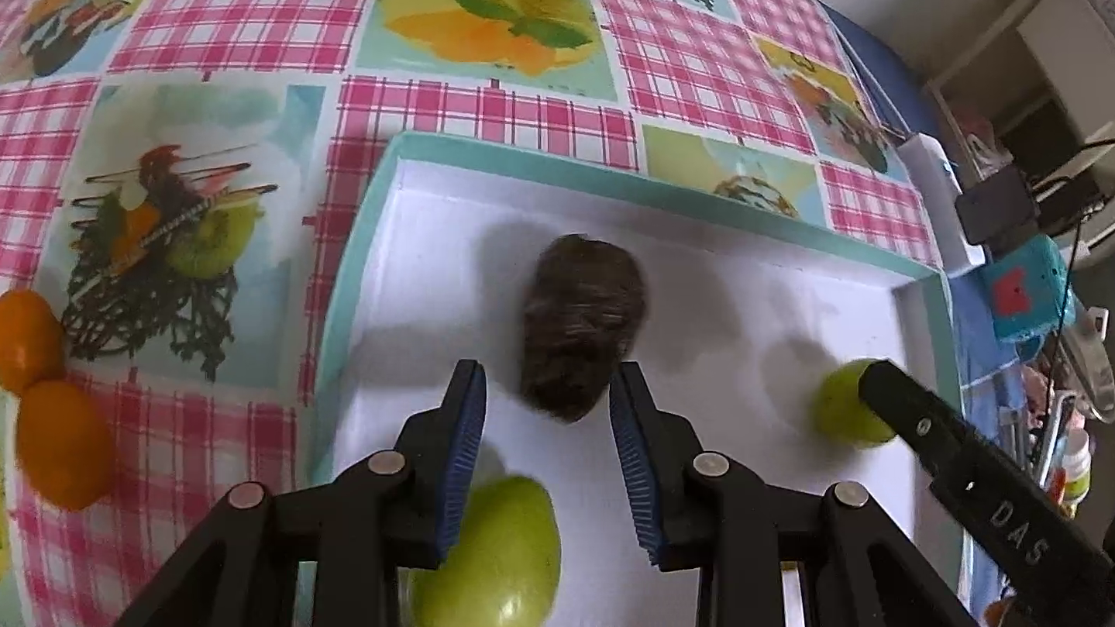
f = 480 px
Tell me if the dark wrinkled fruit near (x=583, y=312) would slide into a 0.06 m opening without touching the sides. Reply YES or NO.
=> YES.
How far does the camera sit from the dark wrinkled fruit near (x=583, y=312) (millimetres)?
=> 132
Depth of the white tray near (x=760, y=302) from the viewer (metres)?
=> 0.187
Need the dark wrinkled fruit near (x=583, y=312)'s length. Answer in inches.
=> 2.1
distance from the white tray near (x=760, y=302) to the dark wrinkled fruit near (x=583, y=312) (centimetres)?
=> 9.8
